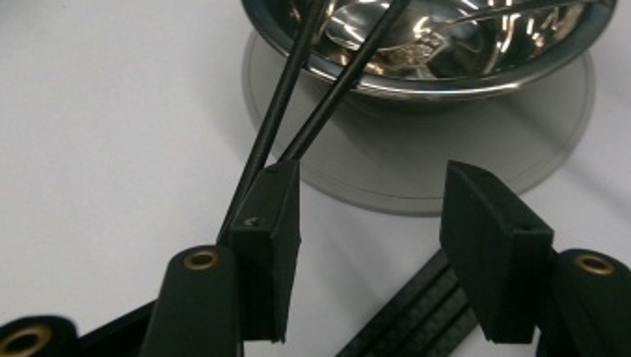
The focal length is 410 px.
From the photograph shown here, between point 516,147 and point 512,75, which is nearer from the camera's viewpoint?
point 512,75

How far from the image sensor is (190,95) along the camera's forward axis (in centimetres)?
19.2

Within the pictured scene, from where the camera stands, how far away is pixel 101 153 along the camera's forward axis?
0.596ft

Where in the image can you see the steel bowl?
(423, 79)

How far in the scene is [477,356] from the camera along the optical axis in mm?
131

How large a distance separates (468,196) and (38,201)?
17.3 centimetres

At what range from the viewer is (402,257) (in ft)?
0.48

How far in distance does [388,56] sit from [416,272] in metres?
0.10

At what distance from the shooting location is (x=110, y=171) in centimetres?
17.7

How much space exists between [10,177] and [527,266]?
0.20 m

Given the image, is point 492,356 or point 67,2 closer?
point 492,356

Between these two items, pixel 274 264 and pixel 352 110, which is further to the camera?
pixel 352 110

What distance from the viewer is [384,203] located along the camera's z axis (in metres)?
0.15

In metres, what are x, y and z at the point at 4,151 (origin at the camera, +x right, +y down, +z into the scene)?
(-0.140, -0.012, 0.187)

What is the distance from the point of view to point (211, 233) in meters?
0.16

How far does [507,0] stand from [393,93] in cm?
9.9

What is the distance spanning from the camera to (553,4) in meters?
0.14

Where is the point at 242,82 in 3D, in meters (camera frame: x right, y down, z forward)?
(-0.034, -0.045, 0.188)
